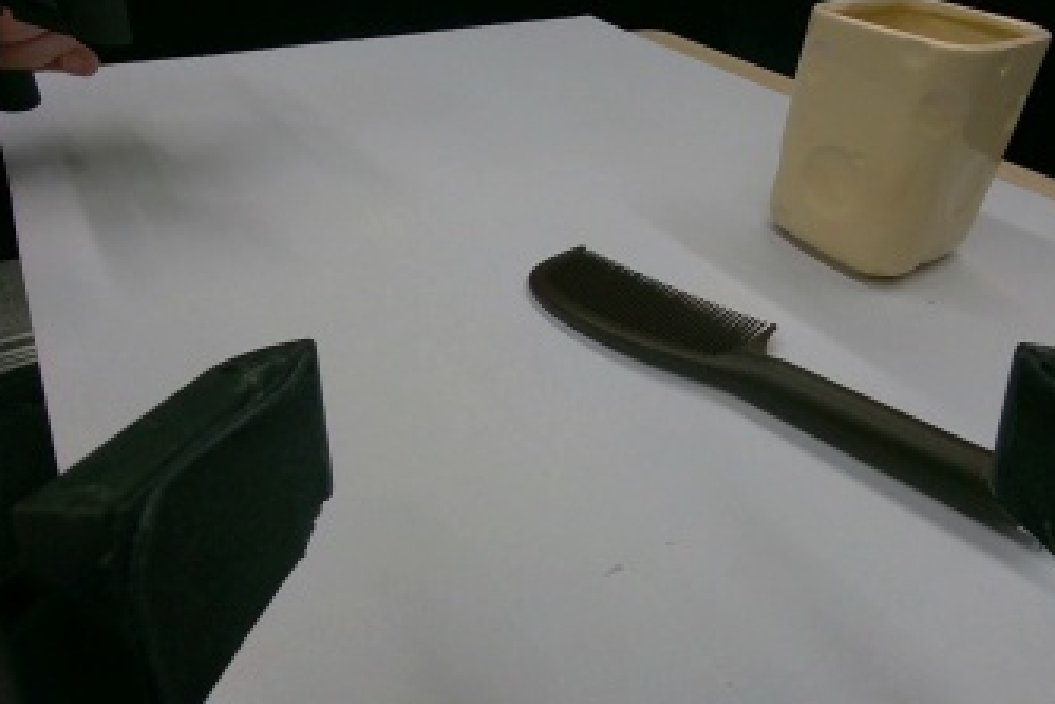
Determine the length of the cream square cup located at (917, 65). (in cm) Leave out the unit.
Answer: 13.7
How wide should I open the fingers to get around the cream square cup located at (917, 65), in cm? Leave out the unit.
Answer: 9.7
